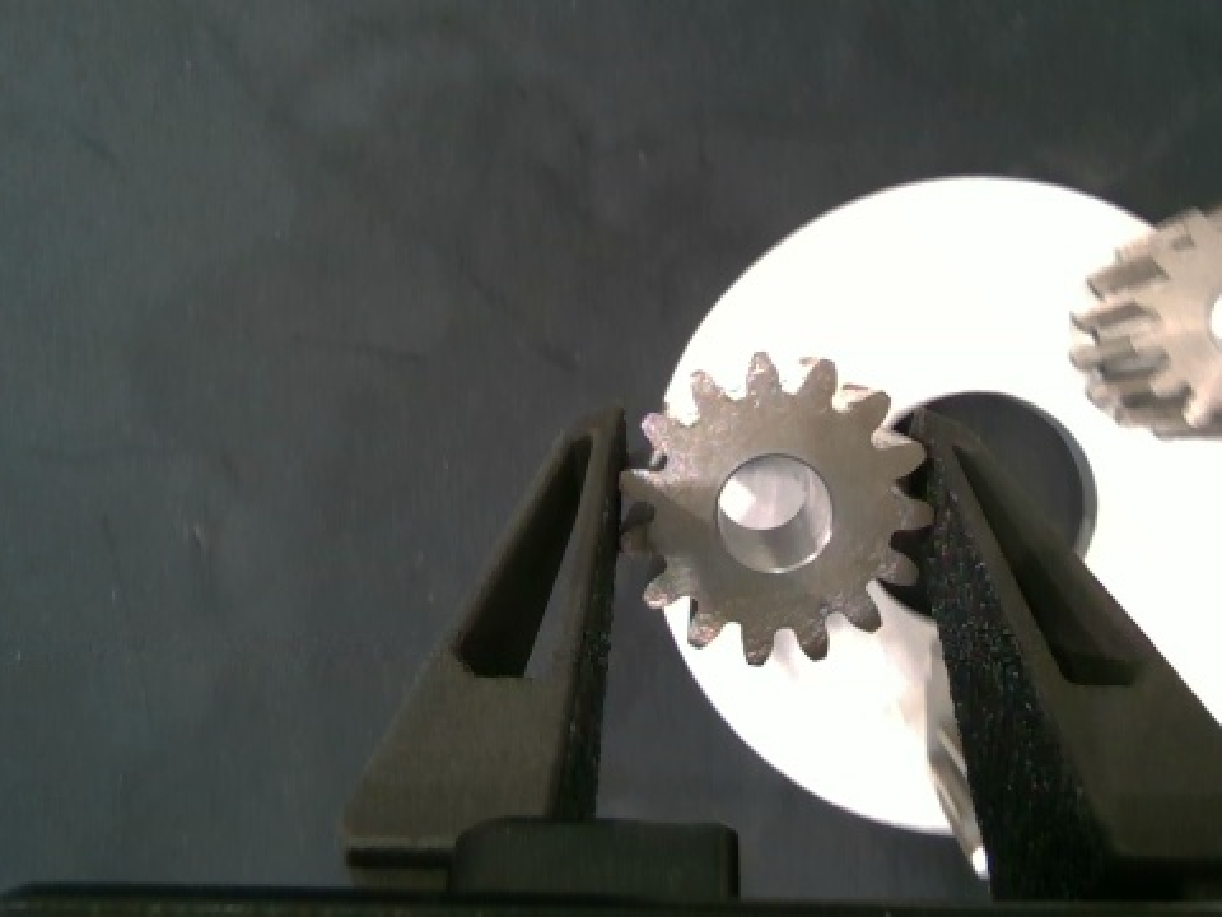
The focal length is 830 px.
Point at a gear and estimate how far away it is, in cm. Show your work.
Location: (808, 505)
Endpoints: (763, 352), (787, 626)
Apparent span = √((787 − 763)² + (626 − 352)²) = 275 px
Real span ≈ 3.6 cm
Distance from the camera = focal length × real span ÷ apparent span = 830 × 3.6 ÷ 275 = 10.9 cm
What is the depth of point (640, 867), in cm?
6.0
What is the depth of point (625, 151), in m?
0.18
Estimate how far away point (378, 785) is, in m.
0.07
